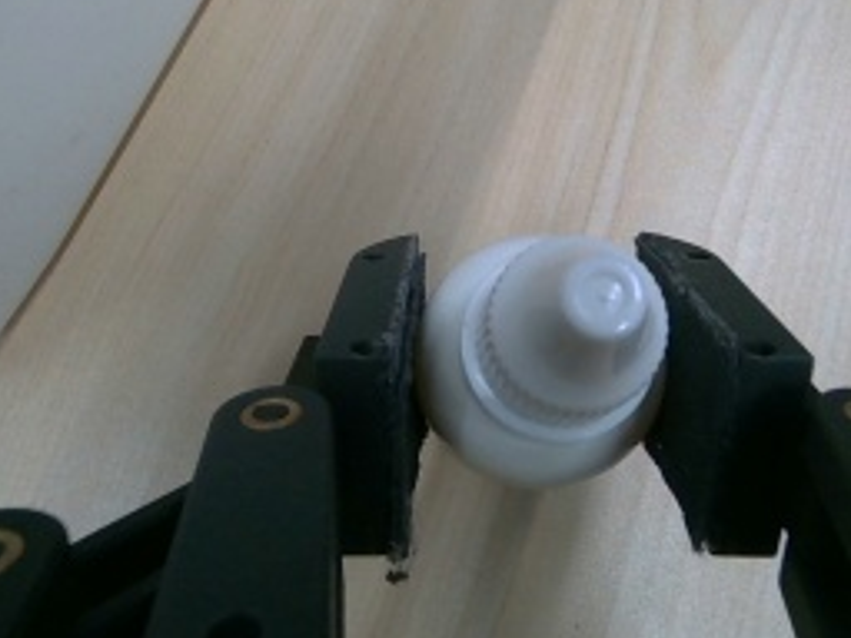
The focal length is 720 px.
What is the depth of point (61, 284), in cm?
13.9
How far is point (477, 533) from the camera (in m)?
0.130
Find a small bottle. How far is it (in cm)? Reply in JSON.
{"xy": [546, 310], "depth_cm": 7.7}
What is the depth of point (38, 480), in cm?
12.9
